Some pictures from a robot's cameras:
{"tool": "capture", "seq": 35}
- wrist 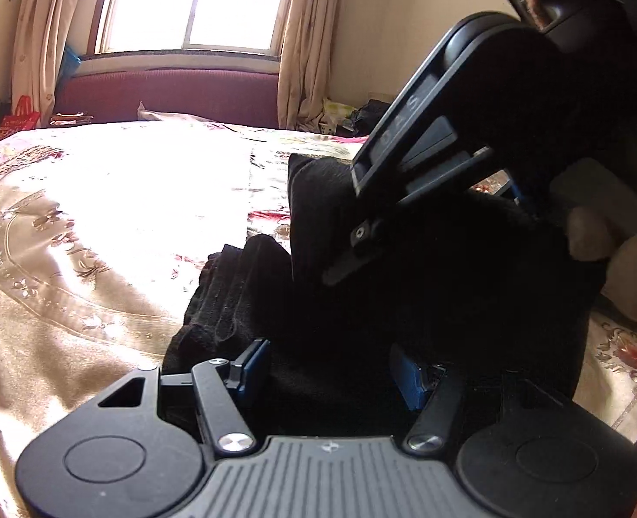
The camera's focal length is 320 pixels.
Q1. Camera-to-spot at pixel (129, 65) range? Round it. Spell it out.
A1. One hundred sixty-nine centimetres

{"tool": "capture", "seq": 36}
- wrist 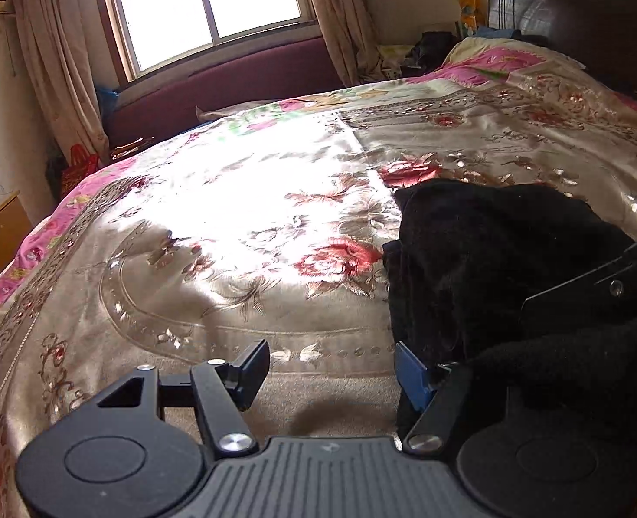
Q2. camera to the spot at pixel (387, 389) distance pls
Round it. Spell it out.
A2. Seventeen centimetres

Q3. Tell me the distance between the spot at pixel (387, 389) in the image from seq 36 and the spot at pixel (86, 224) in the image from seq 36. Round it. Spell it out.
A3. Seventy-three centimetres

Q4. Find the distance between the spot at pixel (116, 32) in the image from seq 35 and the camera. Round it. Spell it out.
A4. One hundred sixty-five centimetres

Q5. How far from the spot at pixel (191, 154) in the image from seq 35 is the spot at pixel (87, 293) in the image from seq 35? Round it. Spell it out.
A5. Fifty-five centimetres

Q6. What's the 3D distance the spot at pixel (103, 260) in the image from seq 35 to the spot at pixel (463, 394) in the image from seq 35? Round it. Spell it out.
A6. Thirty-two centimetres

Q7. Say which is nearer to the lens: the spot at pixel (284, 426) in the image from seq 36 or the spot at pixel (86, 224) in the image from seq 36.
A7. The spot at pixel (284, 426) in the image from seq 36

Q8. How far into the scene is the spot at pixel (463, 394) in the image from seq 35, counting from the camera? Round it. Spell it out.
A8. Eight centimetres

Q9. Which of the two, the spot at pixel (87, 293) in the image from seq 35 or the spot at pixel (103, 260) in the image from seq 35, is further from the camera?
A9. The spot at pixel (103, 260) in the image from seq 35

